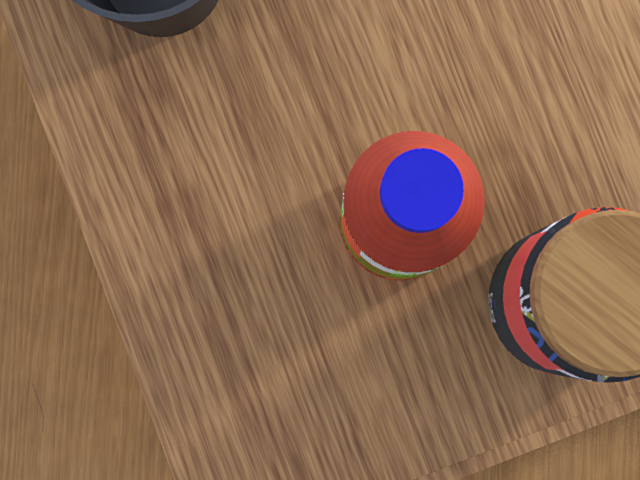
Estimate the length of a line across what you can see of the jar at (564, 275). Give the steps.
True size ≈ 6.1 cm
Edge pixels: (564, 218), (564, 375)
Size in the image = 375 − 218 = 157 px
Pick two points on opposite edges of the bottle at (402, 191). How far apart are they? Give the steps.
True size ≈ 5.5 cm
Edge pixels: (378, 141), (440, 266)
Size in the image = √((440 − 378)² + (266 − 141)²) = 140 px
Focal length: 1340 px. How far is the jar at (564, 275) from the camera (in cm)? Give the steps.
Depth = focal length × true size ÷ size in the image = 1340 × 6.1 ÷ 157 = 52.1 cm
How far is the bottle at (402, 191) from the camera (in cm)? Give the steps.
Depth = focal length × true size ÷ size in the image = 1340 × 5.5 ÷ 140 = 52.6 cm
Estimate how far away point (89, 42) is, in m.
0.629
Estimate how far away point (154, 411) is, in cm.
61.7
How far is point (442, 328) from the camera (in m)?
0.620
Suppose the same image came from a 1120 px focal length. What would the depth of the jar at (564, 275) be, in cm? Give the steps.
Depth = focal length × true size ÷ size in the image = 1120 × 6.1 ÷ 157 = 43.5 cm
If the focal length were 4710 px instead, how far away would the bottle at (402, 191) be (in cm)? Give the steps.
Depth = focal length × true size ÷ size in the image = 4710 × 5.5 ÷ 140 = 185.0 cm
